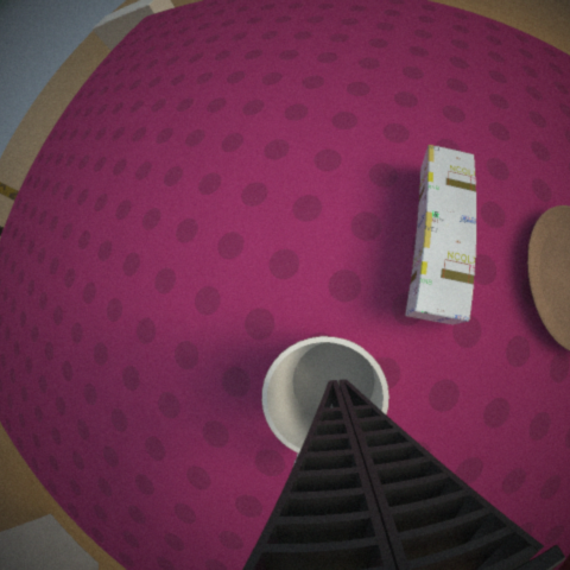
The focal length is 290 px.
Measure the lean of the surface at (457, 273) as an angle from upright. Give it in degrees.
90 degrees
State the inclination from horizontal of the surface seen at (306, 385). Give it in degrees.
0 degrees
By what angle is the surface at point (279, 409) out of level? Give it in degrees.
90 degrees
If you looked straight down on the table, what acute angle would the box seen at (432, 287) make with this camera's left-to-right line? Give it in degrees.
77 degrees
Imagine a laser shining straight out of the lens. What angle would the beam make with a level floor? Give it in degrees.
73 degrees
